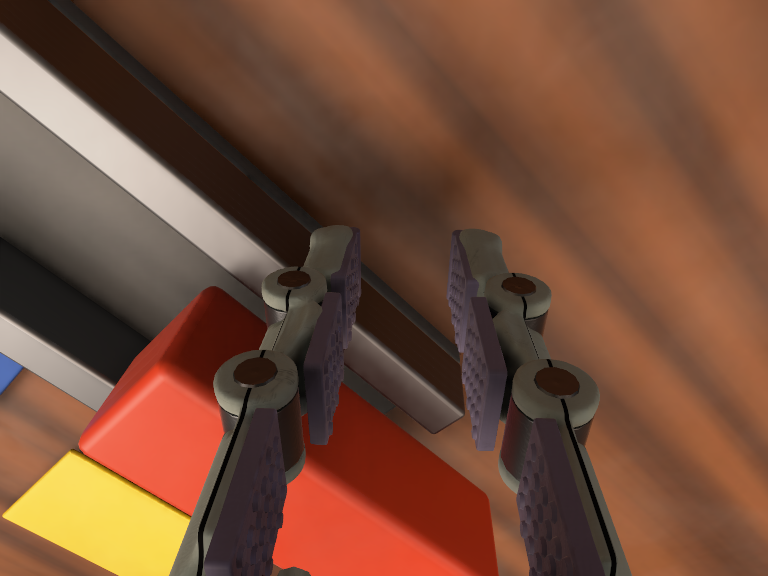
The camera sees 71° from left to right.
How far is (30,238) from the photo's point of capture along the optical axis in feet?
0.621

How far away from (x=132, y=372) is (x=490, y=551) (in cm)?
12.7

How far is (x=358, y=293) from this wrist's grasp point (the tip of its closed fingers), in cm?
2.2

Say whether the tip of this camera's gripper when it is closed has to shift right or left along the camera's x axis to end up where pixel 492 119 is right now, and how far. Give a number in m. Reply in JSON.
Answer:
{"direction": "right", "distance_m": 0.029}

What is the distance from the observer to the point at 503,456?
0.104 metres

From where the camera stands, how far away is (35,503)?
0.284m

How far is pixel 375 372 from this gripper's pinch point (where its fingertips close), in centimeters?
4.5

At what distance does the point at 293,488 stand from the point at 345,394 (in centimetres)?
3.5

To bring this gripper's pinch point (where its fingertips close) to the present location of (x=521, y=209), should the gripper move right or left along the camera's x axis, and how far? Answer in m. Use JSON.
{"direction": "right", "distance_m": 0.042}

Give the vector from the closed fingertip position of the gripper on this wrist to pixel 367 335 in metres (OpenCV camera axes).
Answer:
(-0.011, 0.013, 0.029)

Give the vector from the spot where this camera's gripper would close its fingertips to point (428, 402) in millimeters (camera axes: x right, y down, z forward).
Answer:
(10, 37, 42)

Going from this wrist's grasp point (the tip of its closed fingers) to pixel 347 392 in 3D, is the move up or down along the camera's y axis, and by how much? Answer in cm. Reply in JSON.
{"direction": "down", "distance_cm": 3.1}

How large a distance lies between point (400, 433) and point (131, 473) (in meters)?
0.082

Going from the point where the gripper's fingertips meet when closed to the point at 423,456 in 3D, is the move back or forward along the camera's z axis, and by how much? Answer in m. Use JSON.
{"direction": "forward", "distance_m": 0.043}

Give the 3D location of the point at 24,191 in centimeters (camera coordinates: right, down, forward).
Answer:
(-12.1, -3.2, 18.0)

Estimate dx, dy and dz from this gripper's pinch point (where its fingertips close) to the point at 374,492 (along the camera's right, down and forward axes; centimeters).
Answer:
(-0.8, 5.6, 1.3)

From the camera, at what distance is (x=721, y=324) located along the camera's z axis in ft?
0.670

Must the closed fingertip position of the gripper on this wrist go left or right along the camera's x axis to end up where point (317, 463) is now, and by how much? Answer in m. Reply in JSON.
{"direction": "left", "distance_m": 0.023}

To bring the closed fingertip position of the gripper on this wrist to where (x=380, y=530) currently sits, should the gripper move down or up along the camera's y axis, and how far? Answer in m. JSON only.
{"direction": "down", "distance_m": 0.067}

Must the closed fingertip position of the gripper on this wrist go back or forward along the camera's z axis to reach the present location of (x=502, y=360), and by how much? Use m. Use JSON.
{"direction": "back", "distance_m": 0.039}
